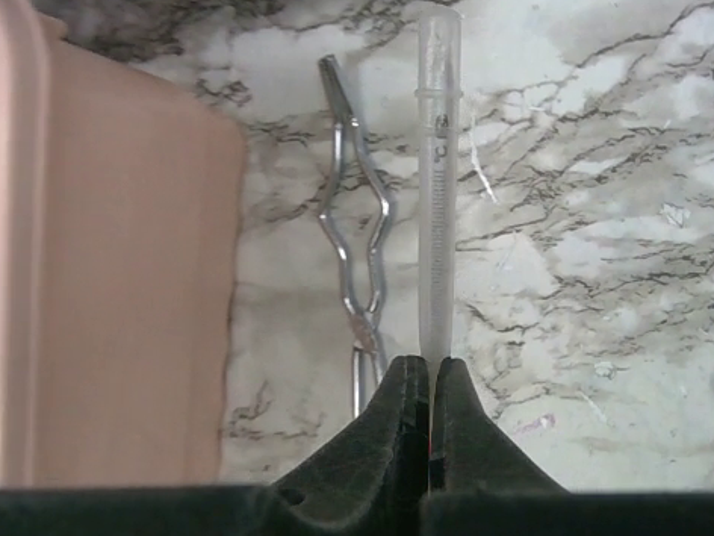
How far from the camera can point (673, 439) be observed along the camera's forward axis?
0.820 ft

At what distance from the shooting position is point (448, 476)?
0.261ft

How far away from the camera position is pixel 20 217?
0.181 metres

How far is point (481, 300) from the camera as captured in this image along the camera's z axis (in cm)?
27.8

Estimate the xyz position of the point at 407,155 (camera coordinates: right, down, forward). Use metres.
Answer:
(0.023, -0.049, 0.286)

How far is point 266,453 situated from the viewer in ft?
1.071

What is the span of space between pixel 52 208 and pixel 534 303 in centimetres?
17.6

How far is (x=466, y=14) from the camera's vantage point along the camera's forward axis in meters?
0.270

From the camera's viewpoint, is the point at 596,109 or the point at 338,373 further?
the point at 338,373

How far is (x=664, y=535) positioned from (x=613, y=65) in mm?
253

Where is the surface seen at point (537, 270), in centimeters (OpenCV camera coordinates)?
(7.6, 0.1, 26.7)

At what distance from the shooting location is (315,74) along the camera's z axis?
299mm

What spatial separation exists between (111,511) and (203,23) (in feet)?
1.035

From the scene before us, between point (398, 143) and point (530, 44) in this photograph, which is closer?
point (530, 44)

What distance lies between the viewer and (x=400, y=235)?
0.290 meters

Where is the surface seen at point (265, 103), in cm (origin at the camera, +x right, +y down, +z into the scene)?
(-4.0, -7.4, 31.0)

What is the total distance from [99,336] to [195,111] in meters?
0.096

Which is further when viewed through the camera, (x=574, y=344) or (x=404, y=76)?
(x=404, y=76)

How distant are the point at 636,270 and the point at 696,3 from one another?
0.342 ft

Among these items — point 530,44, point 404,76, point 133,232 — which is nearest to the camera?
point 133,232

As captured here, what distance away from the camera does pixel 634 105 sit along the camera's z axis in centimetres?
24.7

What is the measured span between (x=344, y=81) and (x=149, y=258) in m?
0.113

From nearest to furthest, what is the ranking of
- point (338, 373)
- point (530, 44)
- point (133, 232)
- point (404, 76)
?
point (133, 232) → point (530, 44) → point (404, 76) → point (338, 373)
